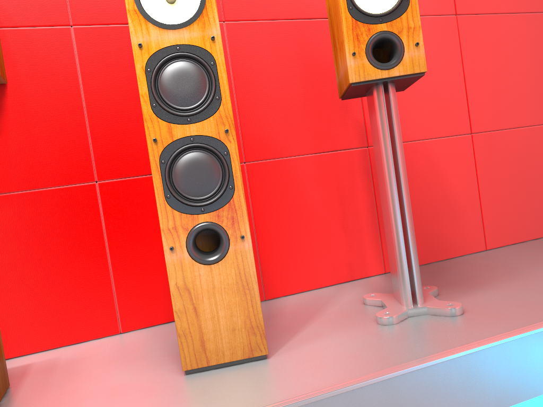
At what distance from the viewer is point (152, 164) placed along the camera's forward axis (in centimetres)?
107

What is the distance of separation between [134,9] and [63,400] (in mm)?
891

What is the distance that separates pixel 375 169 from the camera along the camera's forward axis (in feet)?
6.02

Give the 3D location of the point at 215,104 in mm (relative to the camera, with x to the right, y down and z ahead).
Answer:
(-130, -229, 1089)

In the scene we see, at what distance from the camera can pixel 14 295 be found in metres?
1.43

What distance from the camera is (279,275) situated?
1706 millimetres

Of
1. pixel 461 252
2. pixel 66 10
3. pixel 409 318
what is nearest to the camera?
pixel 409 318

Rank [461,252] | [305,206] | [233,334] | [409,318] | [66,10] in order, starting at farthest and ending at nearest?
[461,252] → [305,206] → [66,10] → [409,318] → [233,334]

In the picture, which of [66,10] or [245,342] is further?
[66,10]

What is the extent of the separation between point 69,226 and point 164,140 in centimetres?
61

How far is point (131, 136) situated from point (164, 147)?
53 cm

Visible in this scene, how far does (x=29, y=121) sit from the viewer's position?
4.76 ft

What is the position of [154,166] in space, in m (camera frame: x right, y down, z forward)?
(-0.27, -0.09, 1.07)

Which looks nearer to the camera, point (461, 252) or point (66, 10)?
point (66, 10)

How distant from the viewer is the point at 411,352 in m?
1.04

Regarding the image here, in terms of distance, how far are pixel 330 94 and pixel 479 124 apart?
70cm

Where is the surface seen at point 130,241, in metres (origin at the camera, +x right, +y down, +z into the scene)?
(-0.46, 0.13, 1.54)

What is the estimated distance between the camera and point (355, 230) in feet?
5.92

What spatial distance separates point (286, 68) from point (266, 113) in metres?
0.19

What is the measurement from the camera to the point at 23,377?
4.10 ft

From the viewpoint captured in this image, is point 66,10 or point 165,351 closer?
point 165,351

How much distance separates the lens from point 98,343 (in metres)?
1.46

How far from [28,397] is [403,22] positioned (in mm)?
1302
